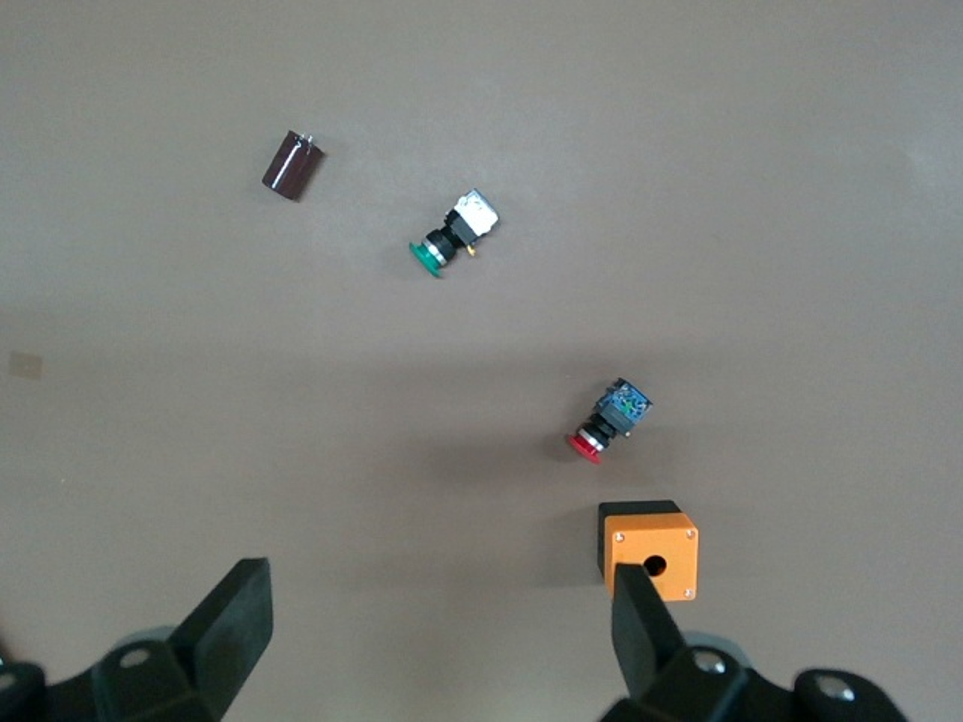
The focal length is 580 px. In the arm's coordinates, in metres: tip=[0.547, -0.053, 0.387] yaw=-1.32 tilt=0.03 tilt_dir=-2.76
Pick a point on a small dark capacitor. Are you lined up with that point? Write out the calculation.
Small dark capacitor: at (295, 161)
Spot straight below the gripper: (468, 366)
Error right in the picture ~ -0.143 m
Error up in the picture ~ 0.182 m
Picture right, in the arm's axes = (cos(yaw), sin(yaw)) = (cos(-1.32), sin(-1.32)) = (0.248, -0.969)
Picture up, in the arm's axes = (-sin(yaw), cos(yaw)) = (0.969, 0.248)
Move = error right * picture right + error up * picture up = -0.143 * (0.248, -0.969) + 0.182 * (0.969, 0.248) = (0.141, 0.184) m
New position = tip + move = (0.547, -0.053) + (0.141, 0.184) = (0.688, 0.131) m
Distance to move = sqrt(0.141**2 + 0.184**2) = 0.232 m
Lined up (within 0.02 m)? 0.232 >= 0.02, so no
